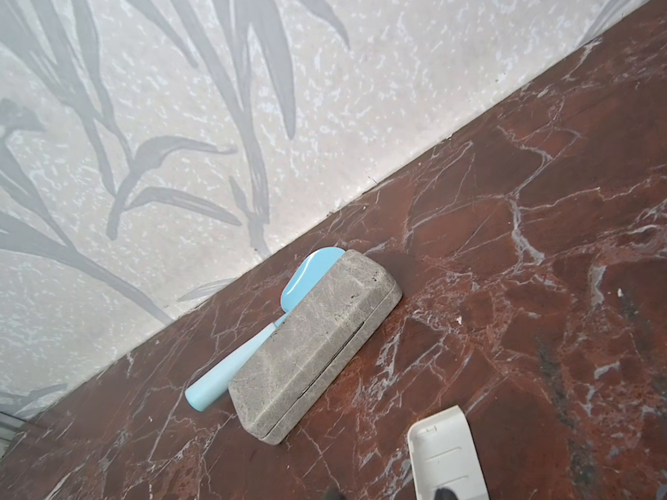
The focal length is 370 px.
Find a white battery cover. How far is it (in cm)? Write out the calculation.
Position in the image: (445, 463)
Opposite edges: (412, 471), (478, 458)
Apparent size = √((478 - 412)² + (471 - 458)²) = 67 px
Real size ≈ 3.9 cm
Distance = focal length · real size / apparent size = 370 · 3.9 / 67 = 21.5 cm
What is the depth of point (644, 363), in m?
0.196
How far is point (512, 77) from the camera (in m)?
0.445
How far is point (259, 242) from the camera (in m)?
0.532
